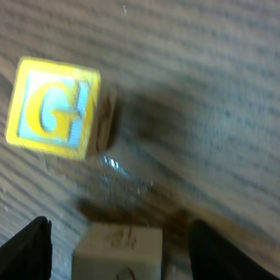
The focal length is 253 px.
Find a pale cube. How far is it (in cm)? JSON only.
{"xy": [117, 250], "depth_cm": 8.5}
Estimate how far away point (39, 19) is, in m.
0.117
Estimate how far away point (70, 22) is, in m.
0.115
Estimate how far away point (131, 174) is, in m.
0.112
